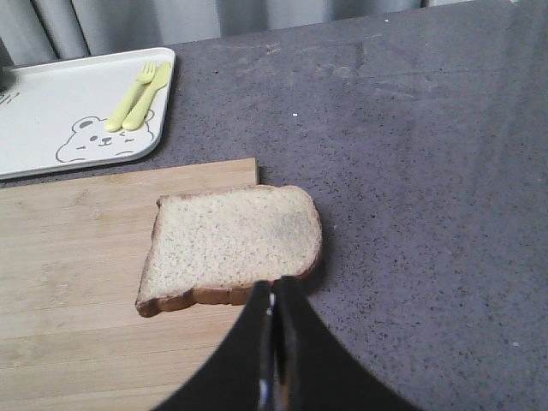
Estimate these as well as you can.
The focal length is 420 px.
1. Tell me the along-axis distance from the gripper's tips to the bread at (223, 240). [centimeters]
~20.1 centimeters
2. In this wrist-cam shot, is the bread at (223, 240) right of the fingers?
No
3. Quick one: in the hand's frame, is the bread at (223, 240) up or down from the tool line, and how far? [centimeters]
Down by 7.9 centimeters
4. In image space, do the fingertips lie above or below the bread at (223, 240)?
Below
